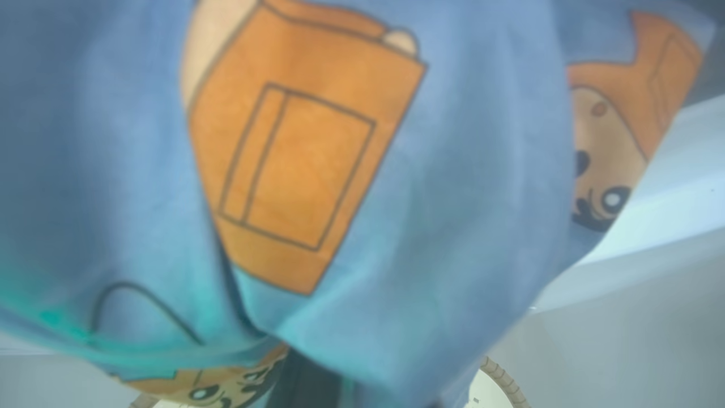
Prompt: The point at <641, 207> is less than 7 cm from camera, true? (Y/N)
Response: N

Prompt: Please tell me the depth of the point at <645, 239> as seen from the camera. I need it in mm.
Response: 126 mm

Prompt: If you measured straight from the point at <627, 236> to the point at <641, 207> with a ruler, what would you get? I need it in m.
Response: 0.015 m

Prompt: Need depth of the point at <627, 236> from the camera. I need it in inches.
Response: 5.0 in

